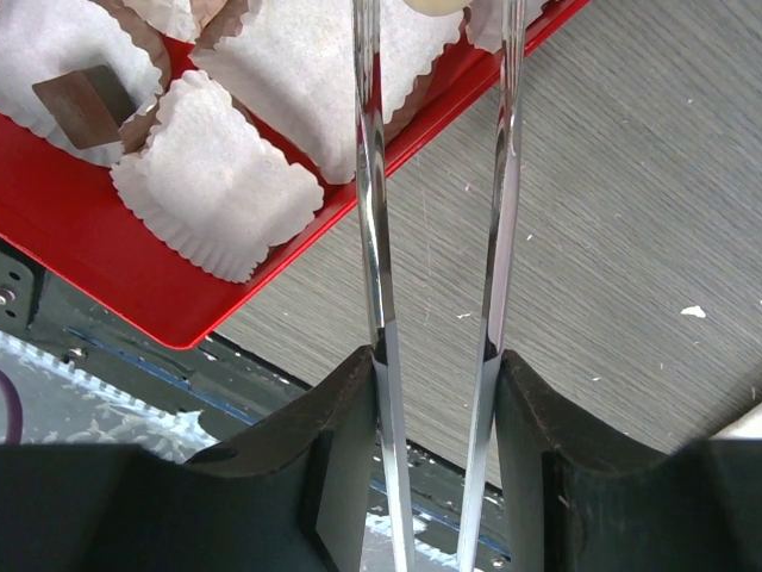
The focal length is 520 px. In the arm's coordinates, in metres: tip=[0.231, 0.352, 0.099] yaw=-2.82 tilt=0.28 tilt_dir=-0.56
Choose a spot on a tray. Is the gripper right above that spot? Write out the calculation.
Tray: at (39, 196)
Spot straight below the gripper: (474, 209)
Gap right in the image ≈ -0.167 m
Gap up in the image ≈ 0.014 m
Image right, in the arm's axes = (cos(yaw), sin(yaw)) = (cos(-2.82), sin(-2.82)) = (-0.949, -0.316)
Image up, in the arm's axes = (-sin(yaw), cos(yaw)) = (0.316, -0.949)
Move = gap right * image right + gap up * image up = -0.167 * (-0.949, -0.316) + 0.014 * (0.316, -0.949) = (0.163, 0.039) m
Goal = tip + move = (0.231, 0.352) + (0.163, 0.039) = (0.394, 0.391) m
Distance to move = sqrt(0.163^2 + 0.039^2) = 0.168 m
Lined up (within 0.02 m)? 0.168 >= 0.02, so no
